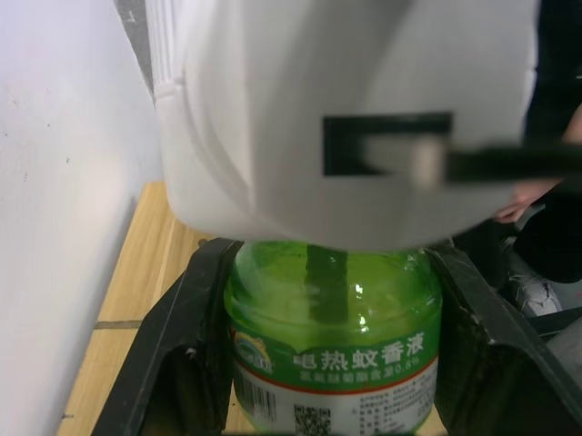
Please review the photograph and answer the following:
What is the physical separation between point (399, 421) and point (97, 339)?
0.314 m

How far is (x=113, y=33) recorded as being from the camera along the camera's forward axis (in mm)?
525

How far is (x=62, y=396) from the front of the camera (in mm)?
267

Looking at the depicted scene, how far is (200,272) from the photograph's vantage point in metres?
0.070

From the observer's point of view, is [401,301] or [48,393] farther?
[48,393]

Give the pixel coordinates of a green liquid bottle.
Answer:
(332, 310)

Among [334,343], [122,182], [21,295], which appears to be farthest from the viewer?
[122,182]

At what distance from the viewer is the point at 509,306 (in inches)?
2.45

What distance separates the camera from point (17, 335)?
23.9 cm

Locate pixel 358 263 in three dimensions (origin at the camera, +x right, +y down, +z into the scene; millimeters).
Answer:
(12, 8, 62)

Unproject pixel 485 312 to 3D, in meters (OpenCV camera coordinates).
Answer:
(0.033, 0.017, 0.061)

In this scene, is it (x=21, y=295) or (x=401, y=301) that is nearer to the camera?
(x=401, y=301)

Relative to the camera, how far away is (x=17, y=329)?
240mm

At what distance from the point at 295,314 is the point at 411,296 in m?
0.020

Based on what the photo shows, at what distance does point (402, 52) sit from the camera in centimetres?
4.7

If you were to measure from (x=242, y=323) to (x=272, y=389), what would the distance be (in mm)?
12

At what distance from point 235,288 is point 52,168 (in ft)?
1.048

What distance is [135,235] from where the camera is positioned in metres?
0.404
